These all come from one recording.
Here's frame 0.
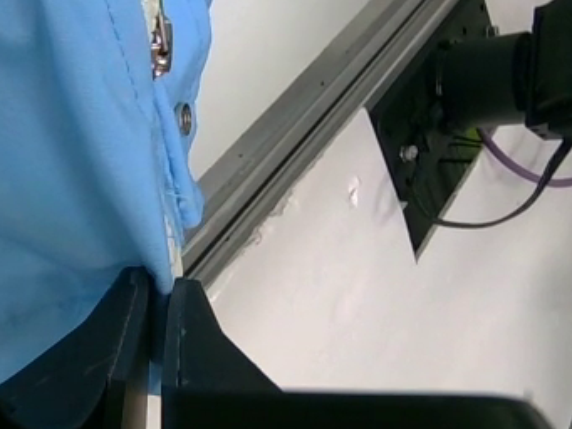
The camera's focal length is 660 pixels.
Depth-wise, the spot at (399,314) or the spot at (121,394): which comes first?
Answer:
spot at (121,394)
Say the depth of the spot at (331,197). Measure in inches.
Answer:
15.8
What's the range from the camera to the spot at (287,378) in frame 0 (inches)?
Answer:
14.7
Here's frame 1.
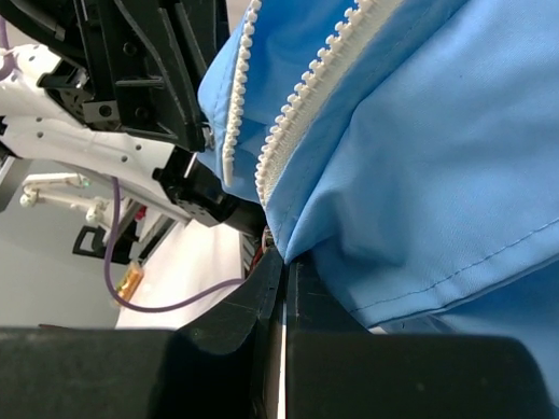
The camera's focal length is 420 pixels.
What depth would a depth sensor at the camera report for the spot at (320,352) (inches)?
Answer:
1.3
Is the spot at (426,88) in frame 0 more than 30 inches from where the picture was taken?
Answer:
no
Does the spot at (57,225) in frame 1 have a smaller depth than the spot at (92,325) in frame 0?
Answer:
no
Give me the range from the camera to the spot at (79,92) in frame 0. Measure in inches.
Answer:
4.2
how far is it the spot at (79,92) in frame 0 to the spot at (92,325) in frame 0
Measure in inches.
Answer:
1.5
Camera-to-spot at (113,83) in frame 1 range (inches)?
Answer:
8.2
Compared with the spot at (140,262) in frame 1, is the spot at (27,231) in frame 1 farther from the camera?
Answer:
yes
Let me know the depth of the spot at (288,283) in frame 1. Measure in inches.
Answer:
4.2
